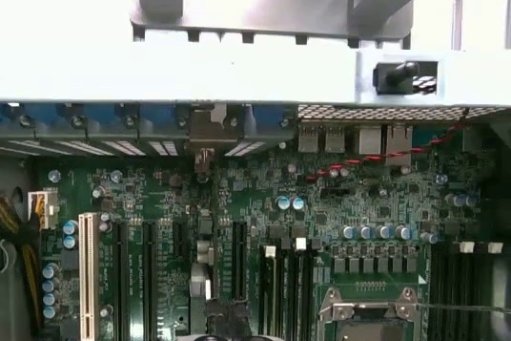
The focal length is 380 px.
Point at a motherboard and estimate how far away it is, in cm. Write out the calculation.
Location: (325, 255)
Opposite edges: (41, 256), (432, 259)
Span in the image = √((432 − 41)² + (259 − 256)²) = 391 px
Actual span ≈ 27.8 cm
Depth = focal length × actual span / span in the image = 380 × 27.8 / 391 = 27.0 cm
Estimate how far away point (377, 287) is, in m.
0.268
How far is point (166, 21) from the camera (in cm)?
26.9
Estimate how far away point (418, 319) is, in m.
0.270
